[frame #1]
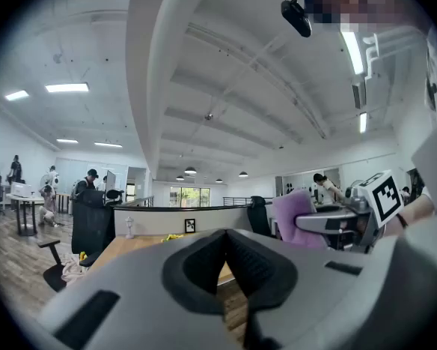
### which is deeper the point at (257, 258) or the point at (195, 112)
point at (195, 112)

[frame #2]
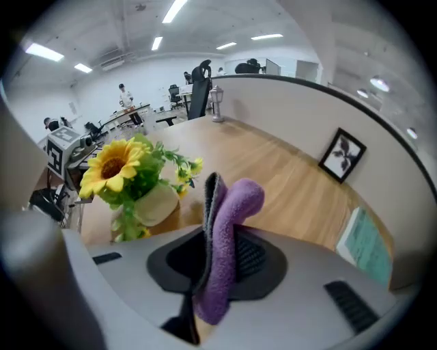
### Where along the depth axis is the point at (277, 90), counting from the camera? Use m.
0.31

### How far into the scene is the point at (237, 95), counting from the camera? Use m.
0.47

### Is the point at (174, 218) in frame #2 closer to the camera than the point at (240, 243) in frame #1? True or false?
False

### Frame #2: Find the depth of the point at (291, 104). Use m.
0.30

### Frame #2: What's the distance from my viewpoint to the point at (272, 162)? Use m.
0.31

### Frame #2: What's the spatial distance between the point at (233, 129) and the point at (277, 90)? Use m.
0.26

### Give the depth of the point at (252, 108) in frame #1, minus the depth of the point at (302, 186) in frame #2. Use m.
2.78

